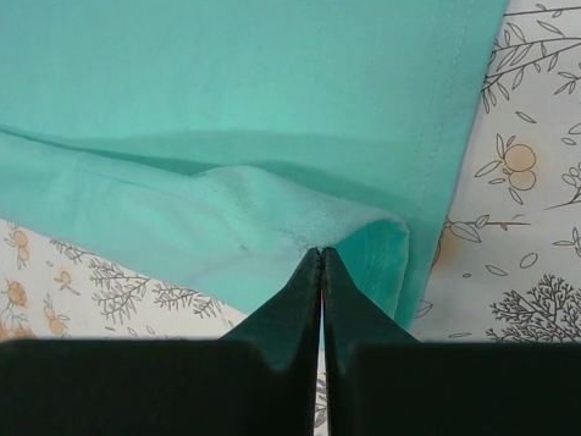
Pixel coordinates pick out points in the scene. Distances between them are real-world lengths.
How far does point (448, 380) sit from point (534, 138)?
0.485 feet

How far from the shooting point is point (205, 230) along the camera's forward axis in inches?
8.86

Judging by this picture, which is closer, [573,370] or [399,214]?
[573,370]

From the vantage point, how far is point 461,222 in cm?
17.6

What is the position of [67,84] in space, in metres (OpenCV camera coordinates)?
(-0.117, -0.070, 0.258)

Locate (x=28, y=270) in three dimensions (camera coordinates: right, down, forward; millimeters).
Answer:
(-169, 34, 323)

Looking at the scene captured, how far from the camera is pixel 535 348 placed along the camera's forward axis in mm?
33

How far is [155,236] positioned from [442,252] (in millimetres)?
141

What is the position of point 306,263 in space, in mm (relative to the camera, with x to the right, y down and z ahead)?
(5, 12, 129)

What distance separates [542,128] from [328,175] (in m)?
0.08

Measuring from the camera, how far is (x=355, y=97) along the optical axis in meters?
0.18

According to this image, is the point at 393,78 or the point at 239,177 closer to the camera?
the point at 393,78

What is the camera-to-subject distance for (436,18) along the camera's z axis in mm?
160

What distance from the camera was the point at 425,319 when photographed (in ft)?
0.64

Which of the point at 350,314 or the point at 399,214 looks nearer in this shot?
the point at 350,314

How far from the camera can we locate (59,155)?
0.27 m

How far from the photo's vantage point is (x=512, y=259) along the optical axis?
17.0 cm

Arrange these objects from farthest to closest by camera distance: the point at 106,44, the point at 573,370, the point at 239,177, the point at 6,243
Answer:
the point at 6,243 → the point at 106,44 → the point at 239,177 → the point at 573,370

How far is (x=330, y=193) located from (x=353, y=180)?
0.041 feet

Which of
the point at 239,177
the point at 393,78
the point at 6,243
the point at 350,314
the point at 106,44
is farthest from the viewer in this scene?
the point at 6,243

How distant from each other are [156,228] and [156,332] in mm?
70

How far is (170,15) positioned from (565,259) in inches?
7.51

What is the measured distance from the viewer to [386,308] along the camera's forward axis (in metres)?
0.19
